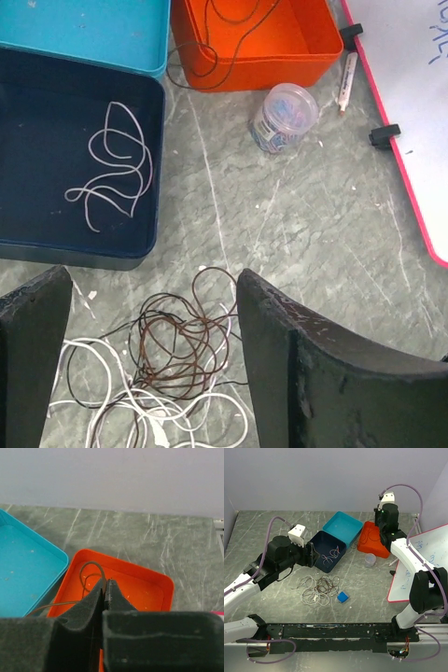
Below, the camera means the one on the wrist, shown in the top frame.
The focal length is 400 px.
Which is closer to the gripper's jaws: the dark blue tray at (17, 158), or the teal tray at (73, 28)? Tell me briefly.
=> The dark blue tray, it's closer.
